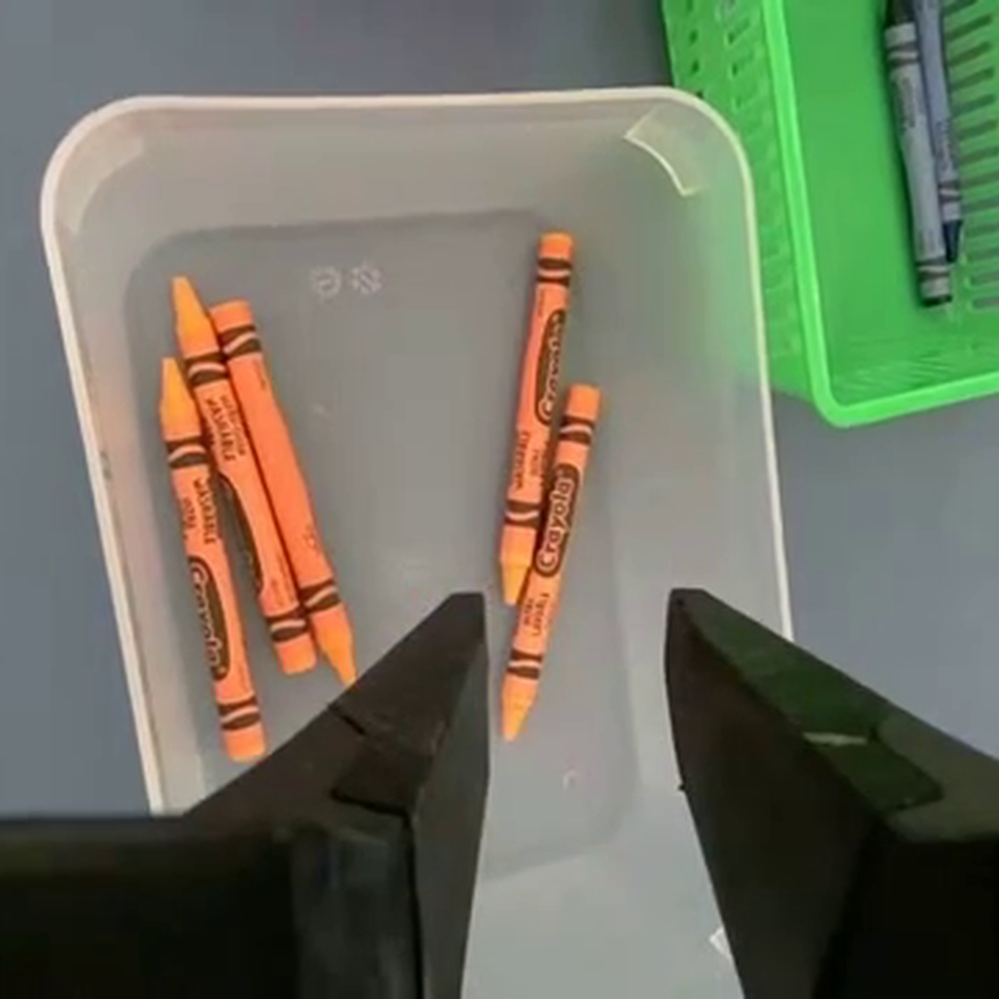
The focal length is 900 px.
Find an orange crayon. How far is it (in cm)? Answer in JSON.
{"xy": [206, 376], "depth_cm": 19.7}
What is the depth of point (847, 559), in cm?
26.7
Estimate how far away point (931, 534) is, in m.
0.277
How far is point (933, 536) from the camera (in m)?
0.277
